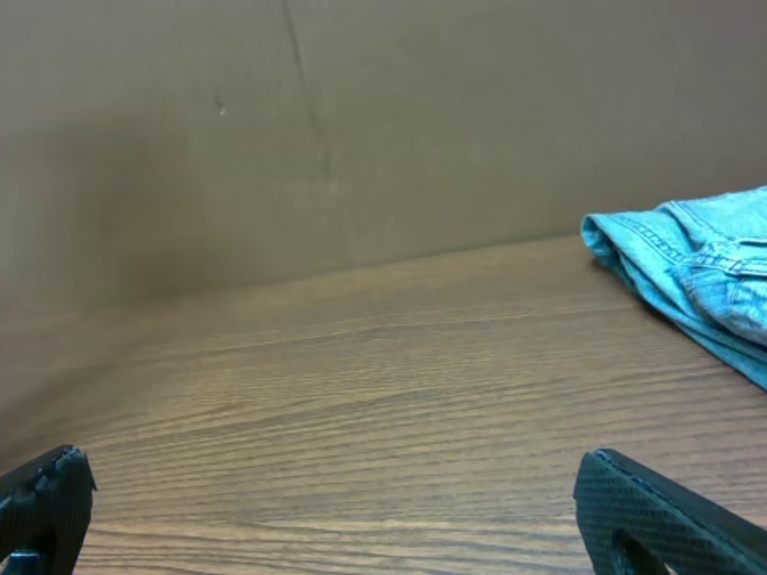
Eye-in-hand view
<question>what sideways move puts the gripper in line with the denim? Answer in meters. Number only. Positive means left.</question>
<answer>-0.260</answer>
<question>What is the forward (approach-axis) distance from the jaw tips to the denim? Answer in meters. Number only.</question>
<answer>0.244</answer>
